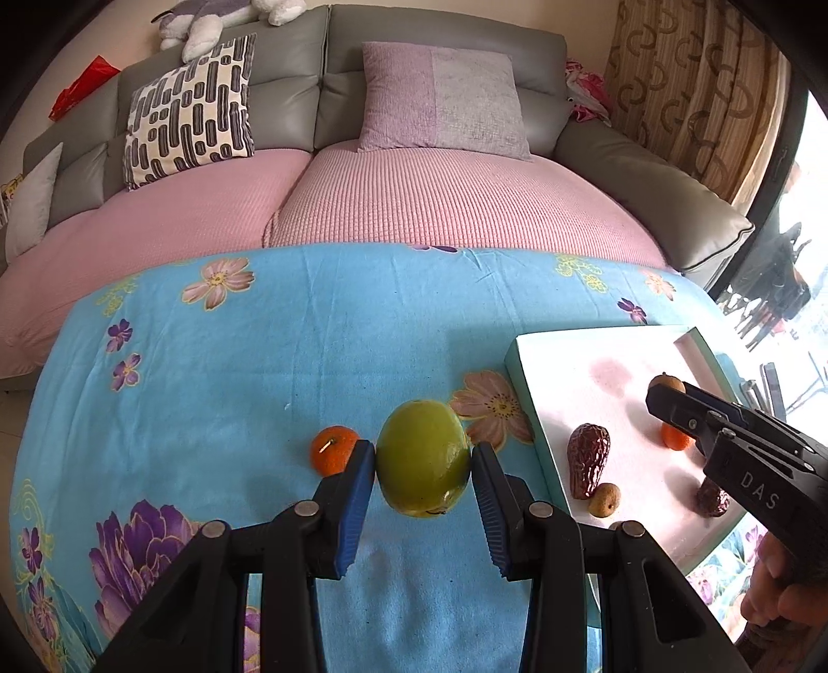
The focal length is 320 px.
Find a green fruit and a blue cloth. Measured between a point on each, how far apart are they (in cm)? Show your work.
Green fruit: pixel (423, 458), depth ≈ 10.9 cm
Blue cloth: pixel (259, 363), depth ≈ 23.9 cm
Difference in the image plane ≈ 13.8 cm
Depth difference = 23.9 - 10.9 = 13.0 cm
Distance = √(difference in the image plane² + depth difference²) = √(13.8² + 13.0²) = 19.0 cm
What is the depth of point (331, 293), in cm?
29.1
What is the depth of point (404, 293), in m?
0.301
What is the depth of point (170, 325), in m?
0.248
